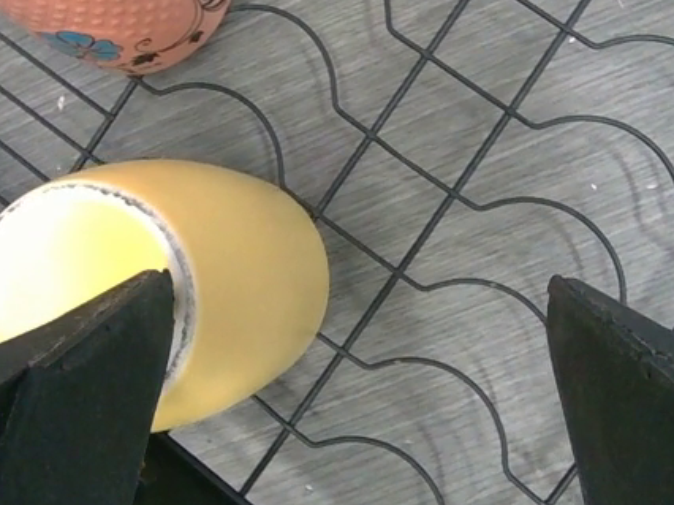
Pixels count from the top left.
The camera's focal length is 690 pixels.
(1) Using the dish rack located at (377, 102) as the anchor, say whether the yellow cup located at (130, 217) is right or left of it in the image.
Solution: Left.
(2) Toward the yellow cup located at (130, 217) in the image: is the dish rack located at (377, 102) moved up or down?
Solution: Down.
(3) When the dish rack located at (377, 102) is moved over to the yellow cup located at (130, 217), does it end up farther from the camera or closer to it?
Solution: Closer.
